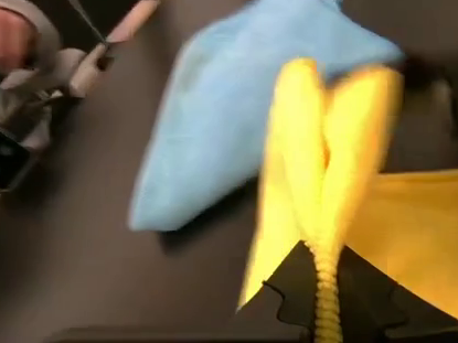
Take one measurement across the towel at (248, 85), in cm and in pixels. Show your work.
True size ≈ 17.3 cm
Edges: (139, 174), (340, 12)
Size in pixels = √((340 − 139)² + (174 − 12)²) = 258 px
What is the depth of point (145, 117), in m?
0.301
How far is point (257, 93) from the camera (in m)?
0.224
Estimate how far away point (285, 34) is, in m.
0.247
